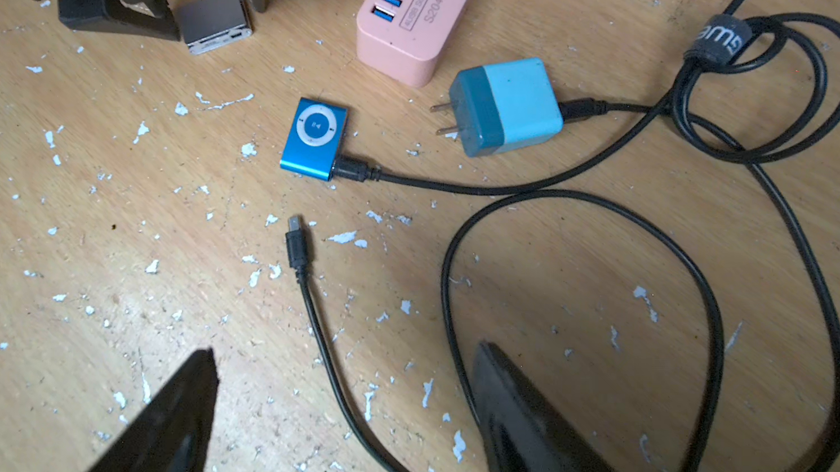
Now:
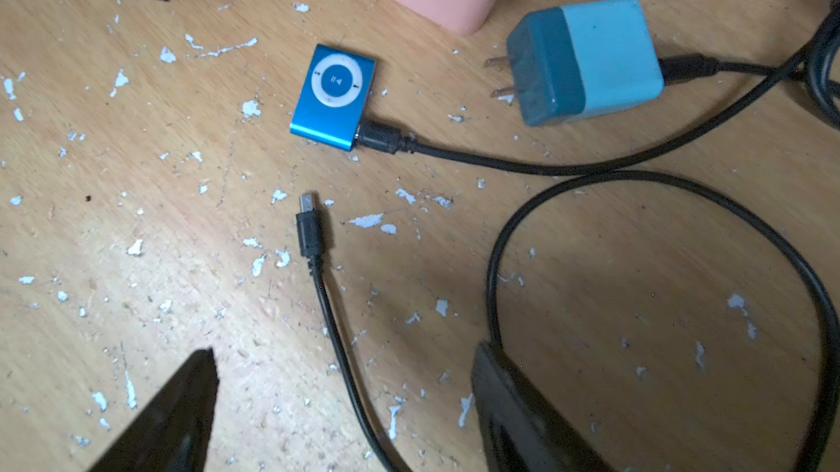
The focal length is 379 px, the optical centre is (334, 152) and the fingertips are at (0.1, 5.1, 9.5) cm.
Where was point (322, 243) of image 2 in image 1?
[307, 256]
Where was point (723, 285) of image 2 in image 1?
[628, 279]
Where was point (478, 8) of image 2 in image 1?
[424, 68]
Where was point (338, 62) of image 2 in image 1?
[318, 111]
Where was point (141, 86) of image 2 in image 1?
[159, 134]
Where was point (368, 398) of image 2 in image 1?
[347, 386]
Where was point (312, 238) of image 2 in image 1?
[298, 252]
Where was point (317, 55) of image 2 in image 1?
[301, 106]
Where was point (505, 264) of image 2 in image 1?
[455, 269]
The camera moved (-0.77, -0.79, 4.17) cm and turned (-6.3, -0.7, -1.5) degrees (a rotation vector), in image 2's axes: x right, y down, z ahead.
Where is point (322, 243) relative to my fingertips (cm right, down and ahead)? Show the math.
Match in image 1: (307, 256)
Lens distortion: small, but non-square pixels can throw off triangulation
Depth by eye ≈ 16.2 cm
Right of the camera ≈ -0.5 cm
Down from the camera ≈ 3.6 cm
From the fingertips = (right, down, depth) - fingertips = (-0.5, 3.6, 16.2) - (0.1, 5.1, 9.5) = (-0.6, -1.5, 6.7) cm
If I closed now, would that point be between the fingertips? no
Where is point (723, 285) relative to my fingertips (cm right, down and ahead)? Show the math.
Match in image 1: (628, 279)
Lens distortion: small
Corrected for the turn = (628, 279) rotated by (6.3, 0.7, 1.5) degrees = (623, 243)
Parallax in x = 623 - 723 = -100 px
Pixels from centre = 623 - 334 = 289 px
Depth = (focal length * move right - pixels from centre * move ahead) / parallax = (379 * (-0.77) - 289 * 4.17) / (-100) = (-291.83 - 1205.13) / (-100) = -1496.96 / (-100) = 15.0 cm
Right of the camera ≈ 15.4 cm
Down from the camera ≈ 5.0 cm
From the fingertips = (right, down, depth) - fingertips = (15.4, 5.0, 15.0) - (0.1, 5.1, 9.5) = (15.3, -0.1, 5.5) cm
If I closed now, would that point be between the fingertips? no
